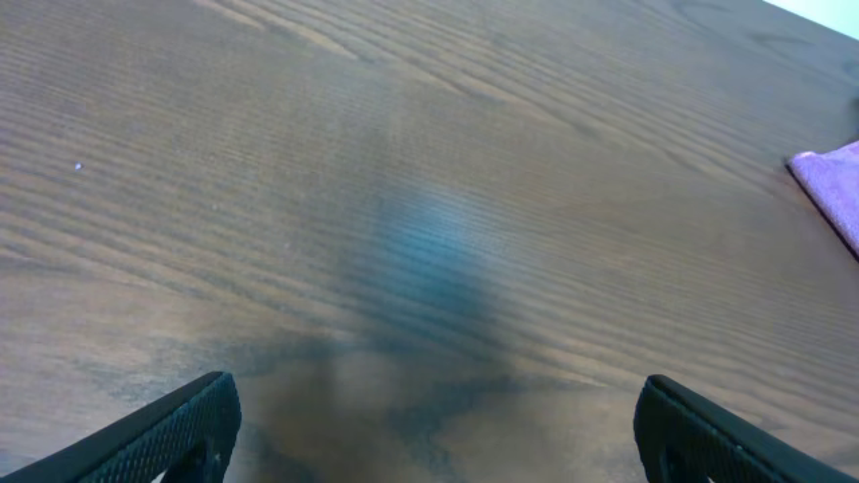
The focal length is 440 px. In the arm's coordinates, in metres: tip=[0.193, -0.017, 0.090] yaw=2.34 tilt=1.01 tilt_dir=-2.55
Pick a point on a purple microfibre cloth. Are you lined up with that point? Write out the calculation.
Purple microfibre cloth: at (824, 172)
Going straight down, the gripper lands at: (358, 442)
Gap right in the image ~ 0.361 m
Gap up in the image ~ 0.214 m
Image right, in the arm's axes = (cos(yaw), sin(yaw)) = (cos(2.34), sin(2.34)) = (-0.696, 0.718)
Image up, in the arm's axes = (-sin(yaw), cos(yaw)) = (-0.718, -0.696)
Move = gap right * image right + gap up * image up = 0.361 * (-0.696, 0.718) + 0.214 * (-0.718, -0.696) = (-0.405, 0.110) m
Goal = tip + move = (0.193, -0.017) + (-0.405, 0.110) = (-0.212, 0.093) m
Length of the move = sqrt((-0.405)**2 + 0.110**2) = 0.420 m
Lined up (within 0.02 m)? 0.420 >= 0.02, so no
